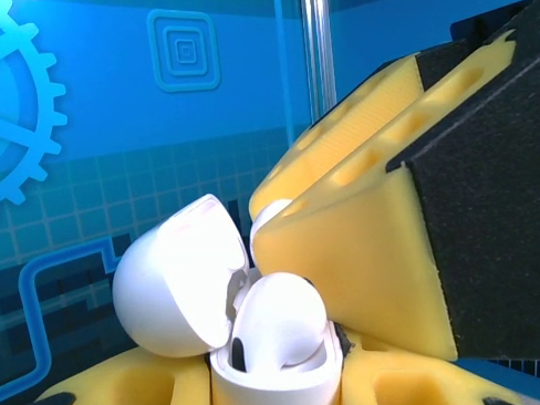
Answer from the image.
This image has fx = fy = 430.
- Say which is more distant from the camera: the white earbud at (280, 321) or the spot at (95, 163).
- The spot at (95, 163).
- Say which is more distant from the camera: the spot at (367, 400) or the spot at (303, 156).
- The spot at (303, 156).
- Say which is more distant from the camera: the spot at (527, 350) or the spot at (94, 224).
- The spot at (94, 224).
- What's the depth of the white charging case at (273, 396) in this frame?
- 0.060 m.
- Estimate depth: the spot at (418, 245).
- 0.066 m.
